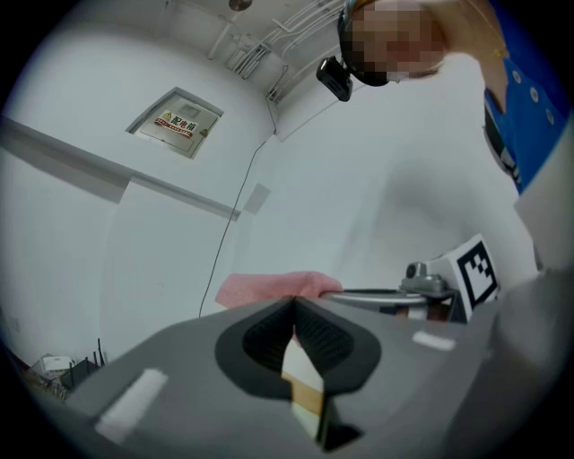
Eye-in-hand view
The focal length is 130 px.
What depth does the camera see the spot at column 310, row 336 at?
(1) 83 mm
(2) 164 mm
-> 1
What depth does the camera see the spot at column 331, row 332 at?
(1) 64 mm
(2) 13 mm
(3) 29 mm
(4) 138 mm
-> 1
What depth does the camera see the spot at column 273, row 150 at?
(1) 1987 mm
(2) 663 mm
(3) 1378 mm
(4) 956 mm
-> 4
